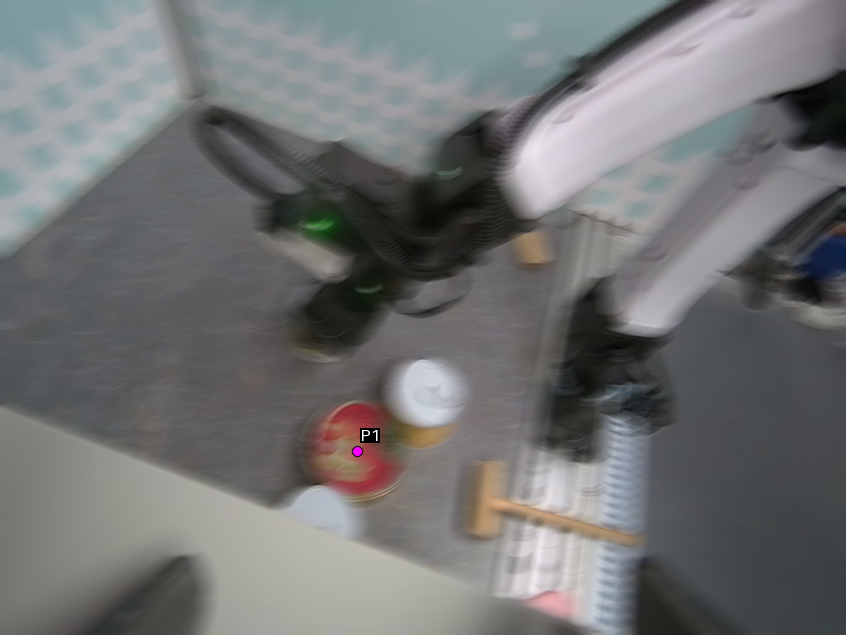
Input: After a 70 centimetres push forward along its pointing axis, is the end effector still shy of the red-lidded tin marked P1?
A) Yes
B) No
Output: B
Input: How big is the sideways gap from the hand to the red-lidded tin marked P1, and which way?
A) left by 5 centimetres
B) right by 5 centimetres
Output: A
